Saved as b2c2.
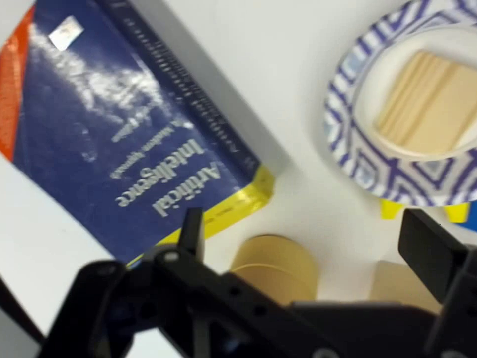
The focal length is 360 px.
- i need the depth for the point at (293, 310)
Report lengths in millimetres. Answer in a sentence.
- In camera coordinates, the point at (293, 310) has a depth of 94 millimetres.
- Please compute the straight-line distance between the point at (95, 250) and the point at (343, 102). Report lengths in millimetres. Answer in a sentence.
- Taking depth into account, the point at (95, 250) and the point at (343, 102) are 350 millimetres apart.
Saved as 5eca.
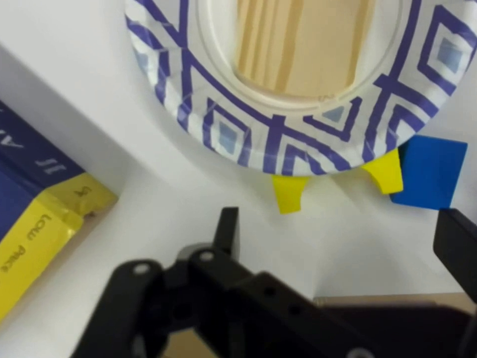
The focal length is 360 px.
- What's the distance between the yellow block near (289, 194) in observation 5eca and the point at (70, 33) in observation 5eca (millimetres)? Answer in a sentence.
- The distance of the yellow block near (289, 194) in observation 5eca from the point at (70, 33) in observation 5eca is about 140 millimetres.
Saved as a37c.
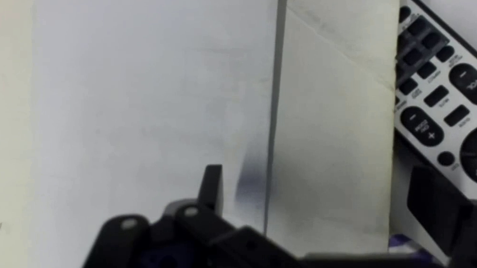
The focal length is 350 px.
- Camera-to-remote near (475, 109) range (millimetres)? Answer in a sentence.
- The estimated depth of the remote near (475, 109) from the camera is 155 millimetres.
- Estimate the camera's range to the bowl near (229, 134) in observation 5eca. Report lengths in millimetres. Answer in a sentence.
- From the lens, the bowl near (229, 134) in observation 5eca is about 165 millimetres away.
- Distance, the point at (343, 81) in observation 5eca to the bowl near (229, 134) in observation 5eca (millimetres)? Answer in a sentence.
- The estimated distance from the bowl near (229, 134) in observation 5eca to the point at (343, 81) in observation 5eca is 65 millimetres.
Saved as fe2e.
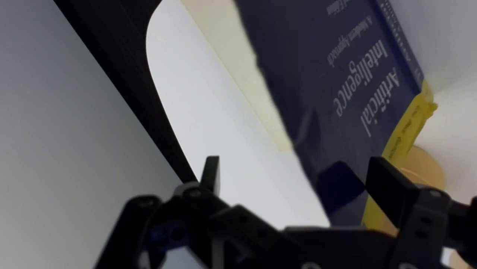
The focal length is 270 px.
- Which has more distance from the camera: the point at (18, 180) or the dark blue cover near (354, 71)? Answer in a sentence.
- For the dark blue cover near (354, 71) versus the point at (18, 180), the deeper object is the point at (18, 180).
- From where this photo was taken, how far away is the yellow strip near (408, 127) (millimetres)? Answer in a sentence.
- The distance between the lens and the yellow strip near (408, 127) is 227 millimetres.
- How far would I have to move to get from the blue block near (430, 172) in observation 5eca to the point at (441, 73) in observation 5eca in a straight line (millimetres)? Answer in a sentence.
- Between the blue block near (430, 172) in observation 5eca and the point at (441, 73) in observation 5eca, the distance is 52 millimetres.
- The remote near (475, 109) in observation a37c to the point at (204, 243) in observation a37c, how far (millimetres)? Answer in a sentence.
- Measured point to point, the remote near (475, 109) in observation a37c and the point at (204, 243) in observation a37c are 137 millimetres apart.
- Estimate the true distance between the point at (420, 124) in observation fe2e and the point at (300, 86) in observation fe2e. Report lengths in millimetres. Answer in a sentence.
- The distance from the point at (420, 124) in observation fe2e to the point at (300, 86) in observation fe2e is 155 millimetres.
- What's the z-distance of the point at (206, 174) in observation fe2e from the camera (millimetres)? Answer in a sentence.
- The range from the camera to the point at (206, 174) in observation fe2e is 133 millimetres.
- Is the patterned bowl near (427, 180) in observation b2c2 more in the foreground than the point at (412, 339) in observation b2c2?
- no
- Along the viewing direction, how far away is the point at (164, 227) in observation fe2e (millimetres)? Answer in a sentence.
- From the lens, the point at (164, 227) in observation fe2e is about 110 millimetres away.
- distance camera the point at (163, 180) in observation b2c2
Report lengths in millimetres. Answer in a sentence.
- The distance between the camera and the point at (163, 180) in observation b2c2 comes out to 325 millimetres.
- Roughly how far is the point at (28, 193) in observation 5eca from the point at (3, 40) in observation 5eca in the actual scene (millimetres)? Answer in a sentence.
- A straight line from the point at (28, 193) in observation 5eca to the point at (3, 40) in observation 5eca would be 88 millimetres long.
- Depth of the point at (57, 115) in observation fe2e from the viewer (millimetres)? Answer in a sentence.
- In camera coordinates, the point at (57, 115) in observation fe2e has a depth of 1284 millimetres.
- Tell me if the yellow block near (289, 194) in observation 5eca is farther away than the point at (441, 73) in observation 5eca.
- yes
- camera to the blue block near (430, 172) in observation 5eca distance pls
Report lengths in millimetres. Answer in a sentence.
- The distance from the camera to the blue block near (430, 172) in observation 5eca is 176 millimetres.
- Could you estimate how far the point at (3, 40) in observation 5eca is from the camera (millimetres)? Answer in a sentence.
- Seen from the camera, the point at (3, 40) in observation 5eca lies at a depth of 202 millimetres.
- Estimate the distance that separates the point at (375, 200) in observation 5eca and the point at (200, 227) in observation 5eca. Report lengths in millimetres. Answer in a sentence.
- From the point at (375, 200) in observation 5eca to the point at (200, 227) in observation 5eca it is 103 millimetres.
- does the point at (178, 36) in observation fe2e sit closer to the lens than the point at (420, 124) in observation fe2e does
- no
